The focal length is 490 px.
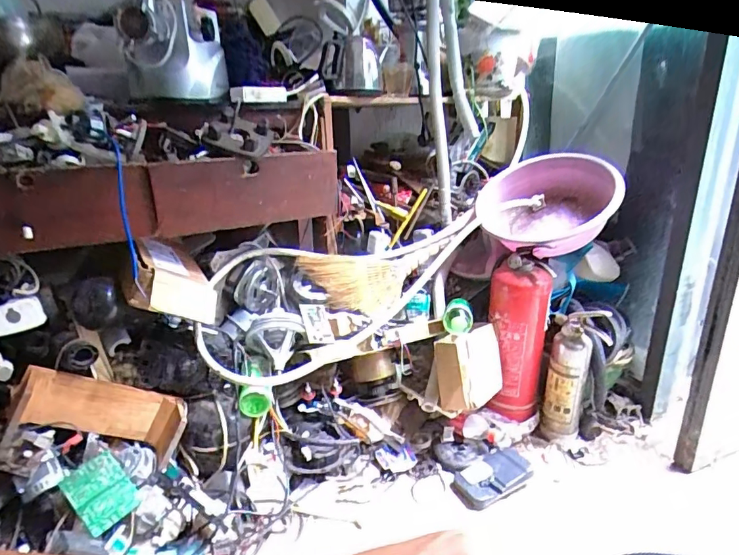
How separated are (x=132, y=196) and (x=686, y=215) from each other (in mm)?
1255

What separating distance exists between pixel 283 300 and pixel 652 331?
0.987 meters

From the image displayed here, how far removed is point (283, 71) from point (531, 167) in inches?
28.53

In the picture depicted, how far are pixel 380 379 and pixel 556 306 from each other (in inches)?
21.14

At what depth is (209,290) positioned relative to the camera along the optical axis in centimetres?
103.9

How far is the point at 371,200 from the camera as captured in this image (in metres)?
1.391

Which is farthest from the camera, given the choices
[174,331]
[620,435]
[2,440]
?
[620,435]

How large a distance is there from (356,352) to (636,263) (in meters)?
0.803

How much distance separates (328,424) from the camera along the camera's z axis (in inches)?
45.83

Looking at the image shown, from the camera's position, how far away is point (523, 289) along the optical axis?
3.832 ft

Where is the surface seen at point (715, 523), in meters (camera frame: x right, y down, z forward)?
(0.758, 0.540, 1.079)

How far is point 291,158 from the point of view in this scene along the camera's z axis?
1.056 meters

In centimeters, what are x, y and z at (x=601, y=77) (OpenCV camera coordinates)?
(65.7, -56.5, 139.3)

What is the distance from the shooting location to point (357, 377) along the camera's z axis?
1.223 metres

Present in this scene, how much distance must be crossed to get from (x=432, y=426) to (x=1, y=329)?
92.8 cm

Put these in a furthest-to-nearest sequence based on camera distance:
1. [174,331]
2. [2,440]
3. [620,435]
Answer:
[620,435]
[174,331]
[2,440]

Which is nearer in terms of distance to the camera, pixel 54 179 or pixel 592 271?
pixel 54 179

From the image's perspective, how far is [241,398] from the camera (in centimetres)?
105.3

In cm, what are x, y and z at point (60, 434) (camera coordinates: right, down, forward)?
(-59.2, 30.1, 94.3)

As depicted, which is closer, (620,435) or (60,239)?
(60,239)

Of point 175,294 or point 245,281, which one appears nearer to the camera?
point 175,294

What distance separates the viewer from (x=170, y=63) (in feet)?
3.379

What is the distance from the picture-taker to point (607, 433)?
1.285 metres
